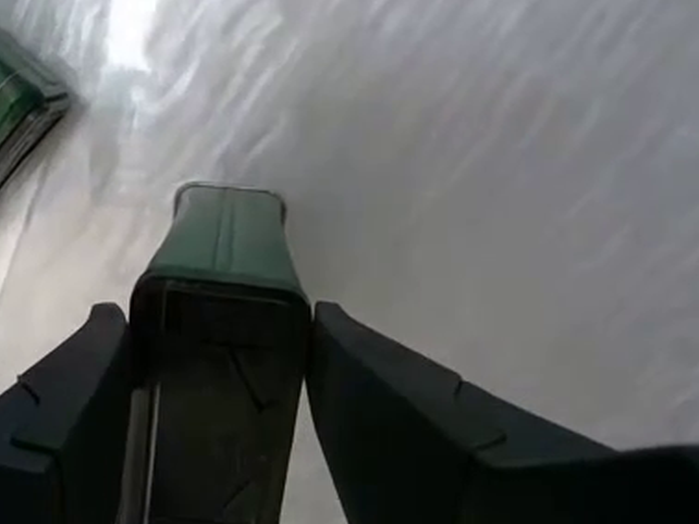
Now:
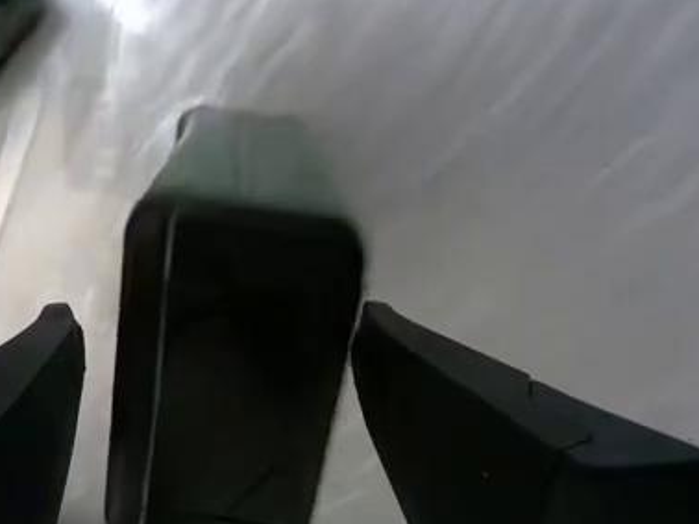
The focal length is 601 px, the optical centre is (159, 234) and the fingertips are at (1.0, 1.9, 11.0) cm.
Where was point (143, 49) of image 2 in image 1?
[151, 135]
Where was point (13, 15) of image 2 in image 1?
[46, 114]
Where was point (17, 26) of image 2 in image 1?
[48, 121]
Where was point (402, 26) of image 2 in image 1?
[363, 117]
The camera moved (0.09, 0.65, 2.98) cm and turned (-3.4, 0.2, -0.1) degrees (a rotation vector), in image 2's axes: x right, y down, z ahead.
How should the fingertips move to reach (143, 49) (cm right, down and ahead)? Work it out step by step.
Match in image 1: (151, 135)
Lens distortion: small
With the camera's turn undone = (151, 135) rotated by (3.4, -0.2, 0.1) degrees = (149, 98)
Disparity in y = 98 − 49 = 49 px
Pixels from centre = 98 − 234 = -136 px
Depth = (focal length × move down − pixels from centre × move ahead) / disparity = (601 × 0.65 − (-136) × 2.98) / 49 = (390.65 − (-405.28)) / 49 = 795.93 / 49 = 16.2 cm
Right of the camera = (x − centre x) × depth / focal length = (143 − 159) × 16.2 / 601 = -0.4 cm
Down from the camera = (y − centre y) × depth / focal length = (49 − 234) × 16.2 / 601 = -5.0 cm
Offset = (right, down, depth) − fingertips = (-0.4, -5.0, 16.2) − (1.0, 1.9, 11.0) = (-1.4, -6.9, 5.2) cm
Would closing now pinch that exact spot? no
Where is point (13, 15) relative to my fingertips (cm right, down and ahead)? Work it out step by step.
Match in image 1: (46, 114)
Lens distortion: small
With the camera's turn undone = (46, 114) rotated by (3.4, -0.2, 0.1) degrees = (42, 76)
Disparity in y = 76 − 15 = 61 px
Pixels from centre = 76 − 234 = -158 px
Depth = (focal length × move down − pixels from centre × move ahead) / disparity = (601 × 0.65 − (-158) × 2.98) / 61 = (390.65 − (-470.84)) / 61 = 861.49 / 61 = 14.1 cm
Right of the camera = (x − centre x) × depth / focal length = (13 − 159) × 14.1 / 601 = -3.4 cm
Down from the camera = (y − centre y) × depth / focal length = (15 − 234) × 14.1 / 601 = -5.1 cm
Offset = (right, down, depth) − fingertips = (-3.4, -5.1, 14.1) − (1.0, 1.9, 11.0) = (-4.4, -7.0, 3.1) cm
Would closing now pinch that exact spot? no
